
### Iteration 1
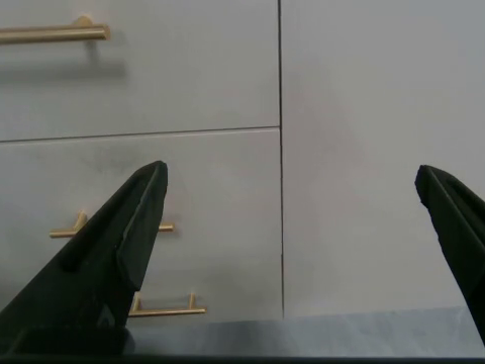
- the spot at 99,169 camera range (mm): 376
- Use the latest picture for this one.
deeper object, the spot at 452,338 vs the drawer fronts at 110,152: spot at 452,338

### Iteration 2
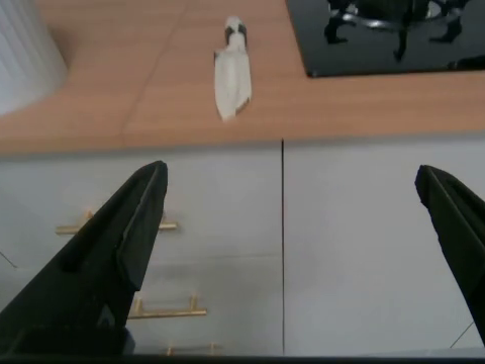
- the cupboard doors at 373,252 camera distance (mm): 525
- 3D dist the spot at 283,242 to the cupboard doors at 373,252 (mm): 155
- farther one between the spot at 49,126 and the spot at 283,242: spot at 283,242

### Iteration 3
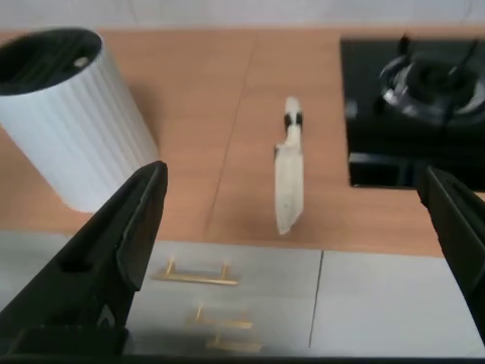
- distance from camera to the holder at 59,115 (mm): 362
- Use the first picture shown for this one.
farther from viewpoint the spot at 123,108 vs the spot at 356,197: spot at 356,197
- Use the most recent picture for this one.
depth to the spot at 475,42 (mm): 654
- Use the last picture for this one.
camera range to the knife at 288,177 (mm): 477
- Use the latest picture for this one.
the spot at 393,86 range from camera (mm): 588
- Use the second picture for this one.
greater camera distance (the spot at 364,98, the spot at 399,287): spot at 399,287
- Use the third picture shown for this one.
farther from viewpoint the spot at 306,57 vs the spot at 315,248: spot at 306,57
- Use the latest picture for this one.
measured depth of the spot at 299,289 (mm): 609
